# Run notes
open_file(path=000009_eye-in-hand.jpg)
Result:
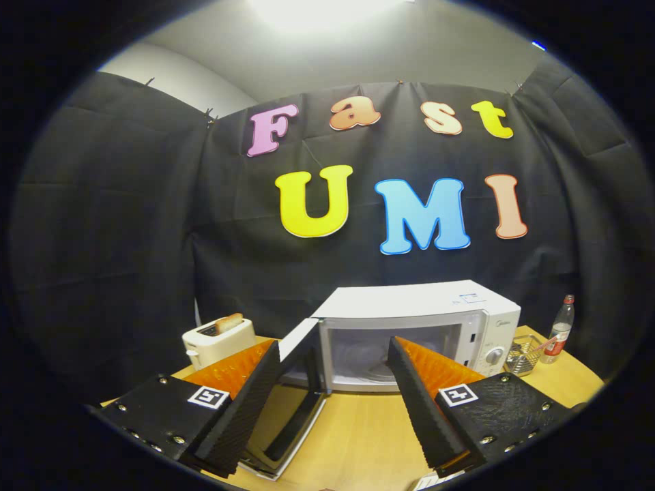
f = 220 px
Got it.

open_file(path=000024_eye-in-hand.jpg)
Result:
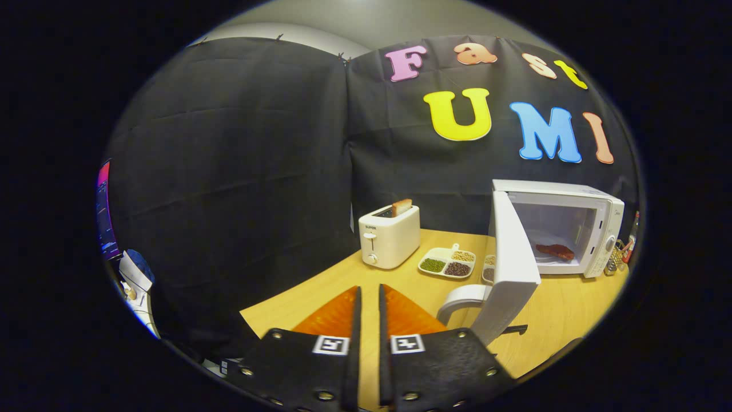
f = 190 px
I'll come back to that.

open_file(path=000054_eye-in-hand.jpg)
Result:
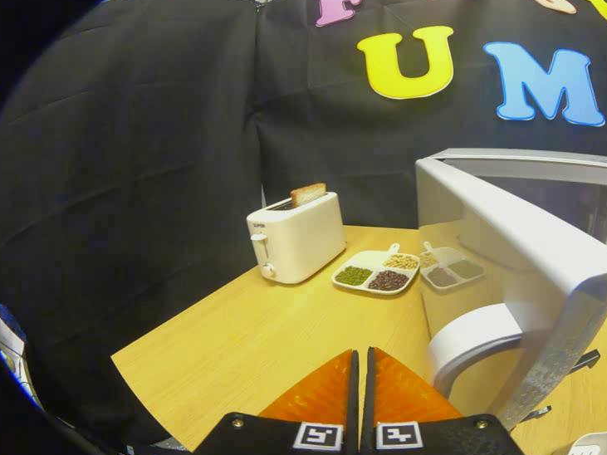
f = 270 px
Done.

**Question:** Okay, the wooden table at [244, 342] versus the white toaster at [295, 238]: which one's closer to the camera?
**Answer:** The wooden table

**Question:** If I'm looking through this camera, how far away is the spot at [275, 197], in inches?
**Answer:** 41 inches

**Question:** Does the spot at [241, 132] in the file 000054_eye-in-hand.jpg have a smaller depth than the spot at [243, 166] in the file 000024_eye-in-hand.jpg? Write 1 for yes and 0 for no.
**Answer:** 0

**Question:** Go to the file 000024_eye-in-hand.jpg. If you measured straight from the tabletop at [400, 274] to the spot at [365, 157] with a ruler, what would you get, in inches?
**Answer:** 27 inches

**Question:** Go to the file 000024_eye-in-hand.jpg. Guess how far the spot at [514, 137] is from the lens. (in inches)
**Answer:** 21 inches

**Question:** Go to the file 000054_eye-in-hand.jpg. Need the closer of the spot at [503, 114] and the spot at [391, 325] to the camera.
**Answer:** The spot at [391, 325]

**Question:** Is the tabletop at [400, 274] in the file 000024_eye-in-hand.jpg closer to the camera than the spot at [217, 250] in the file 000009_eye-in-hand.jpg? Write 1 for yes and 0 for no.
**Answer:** 1

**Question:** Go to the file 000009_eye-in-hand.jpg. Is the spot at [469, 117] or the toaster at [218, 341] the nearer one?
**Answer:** The toaster at [218, 341]

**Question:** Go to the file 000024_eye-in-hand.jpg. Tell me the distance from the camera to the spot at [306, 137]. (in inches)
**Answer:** 29 inches

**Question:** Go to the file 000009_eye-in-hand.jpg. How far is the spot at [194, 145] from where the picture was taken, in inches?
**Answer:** 34 inches

